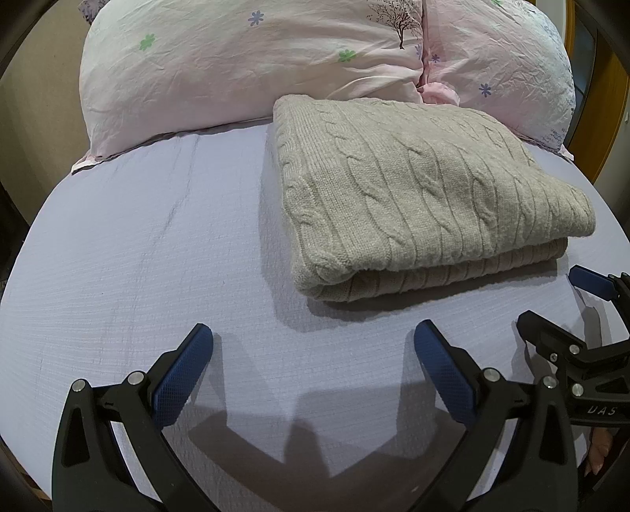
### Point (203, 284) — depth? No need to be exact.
Its depth is about 13cm.

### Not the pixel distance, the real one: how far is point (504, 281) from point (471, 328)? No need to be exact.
My estimate is 5cm.

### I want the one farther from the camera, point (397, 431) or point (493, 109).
The more distant is point (493, 109).

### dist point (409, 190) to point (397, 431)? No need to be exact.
Best guess: 11cm.

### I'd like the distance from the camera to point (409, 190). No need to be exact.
Close to 10cm.

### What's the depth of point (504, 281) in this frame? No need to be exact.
The depth is 13cm.

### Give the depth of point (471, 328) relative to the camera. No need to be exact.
That's 11cm.

